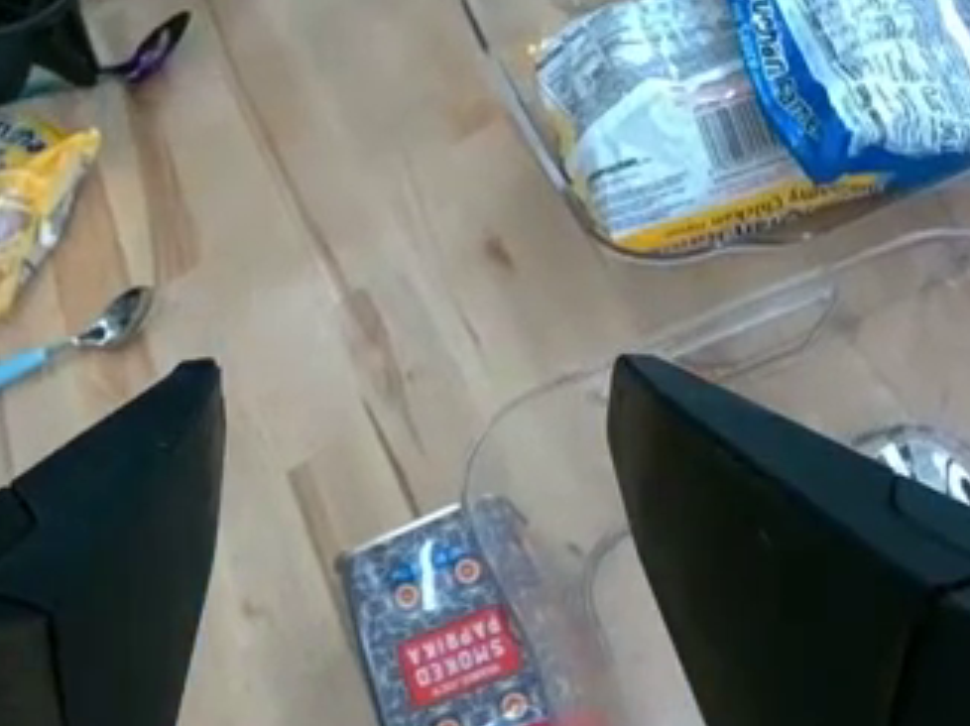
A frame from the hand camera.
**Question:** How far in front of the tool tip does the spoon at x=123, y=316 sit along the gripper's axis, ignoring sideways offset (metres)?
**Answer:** About 0.349 metres.

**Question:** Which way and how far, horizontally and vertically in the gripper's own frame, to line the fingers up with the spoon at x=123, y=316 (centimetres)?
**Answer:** Go 12.3 centimetres to the left and 14.8 centimetres down.

